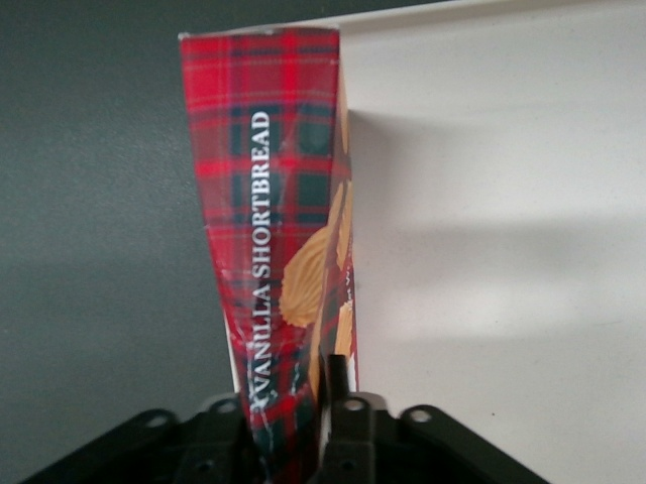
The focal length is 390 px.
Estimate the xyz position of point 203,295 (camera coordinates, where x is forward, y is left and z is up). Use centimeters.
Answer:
(21.3, 6.7, -2.7)

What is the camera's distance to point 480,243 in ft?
0.654

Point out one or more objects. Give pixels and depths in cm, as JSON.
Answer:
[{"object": "red cookie box", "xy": [272, 232], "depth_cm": 9.7}, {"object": "tray", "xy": [495, 253], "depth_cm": 19.9}]

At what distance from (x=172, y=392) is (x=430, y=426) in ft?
0.551

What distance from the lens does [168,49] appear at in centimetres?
20.1

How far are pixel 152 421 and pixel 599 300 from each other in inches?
8.21

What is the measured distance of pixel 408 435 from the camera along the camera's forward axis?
0.105 metres

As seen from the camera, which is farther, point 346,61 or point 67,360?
point 67,360

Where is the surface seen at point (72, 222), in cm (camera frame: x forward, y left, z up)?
(21.4, 14.0, 1.4)

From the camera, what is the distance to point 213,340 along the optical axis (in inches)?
8.49

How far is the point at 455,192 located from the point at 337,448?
14.5 centimetres

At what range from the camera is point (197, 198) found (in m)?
0.209

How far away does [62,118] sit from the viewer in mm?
209

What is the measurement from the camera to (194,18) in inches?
7.83

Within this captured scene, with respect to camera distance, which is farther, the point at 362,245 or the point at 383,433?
the point at 362,245

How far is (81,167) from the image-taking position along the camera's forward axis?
0.211 meters

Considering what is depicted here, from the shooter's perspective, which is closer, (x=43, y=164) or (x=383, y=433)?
(x=383, y=433)

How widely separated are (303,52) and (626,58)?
0.587ft
